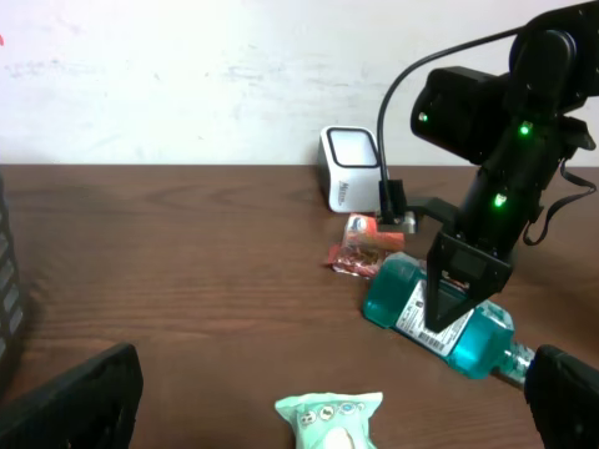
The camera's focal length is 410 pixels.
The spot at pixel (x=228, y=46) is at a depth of 57 centimetres.
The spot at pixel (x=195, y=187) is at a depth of 60 centimetres.
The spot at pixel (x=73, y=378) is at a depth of 8 centimetres.
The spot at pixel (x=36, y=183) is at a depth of 57 centimetres.
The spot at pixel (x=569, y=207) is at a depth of 68 centimetres.
